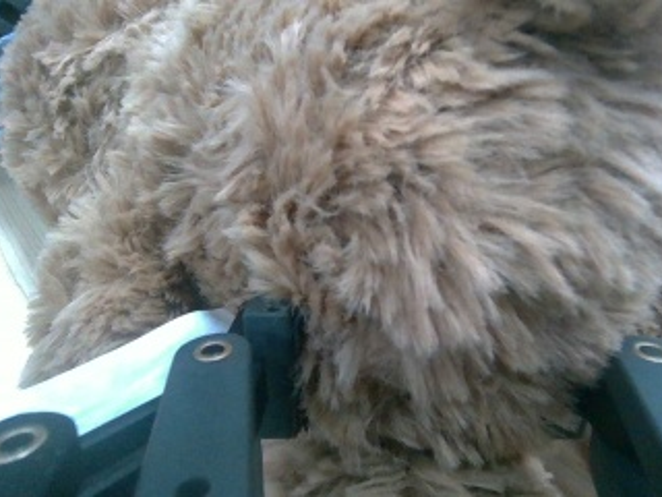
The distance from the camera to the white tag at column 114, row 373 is 7.4 cm.
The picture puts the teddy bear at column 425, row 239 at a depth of 6.4 cm.
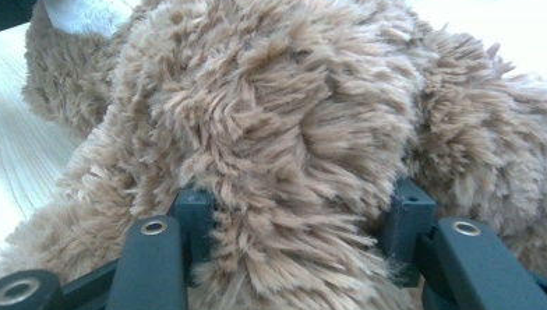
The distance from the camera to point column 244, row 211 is 7.5 cm.
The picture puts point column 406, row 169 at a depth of 8.7 cm.
